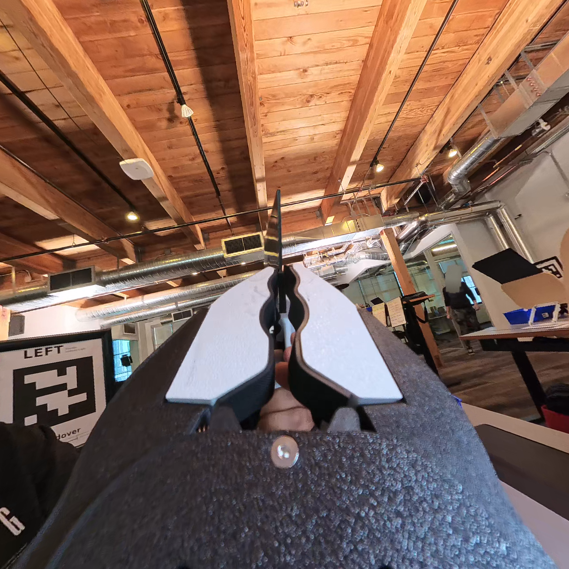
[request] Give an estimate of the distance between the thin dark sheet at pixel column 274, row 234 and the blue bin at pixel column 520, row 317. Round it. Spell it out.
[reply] Two hundred sixty-two centimetres
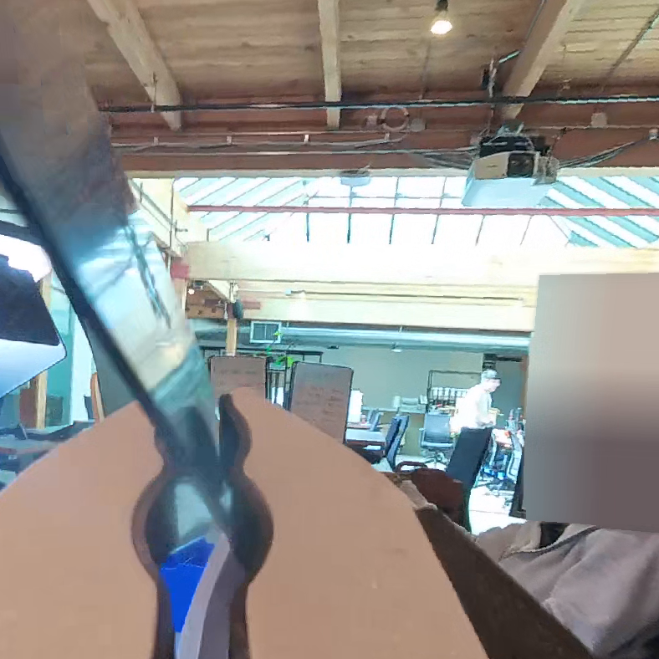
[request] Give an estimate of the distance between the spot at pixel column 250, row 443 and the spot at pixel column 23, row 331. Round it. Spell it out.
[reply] Forty-six centimetres
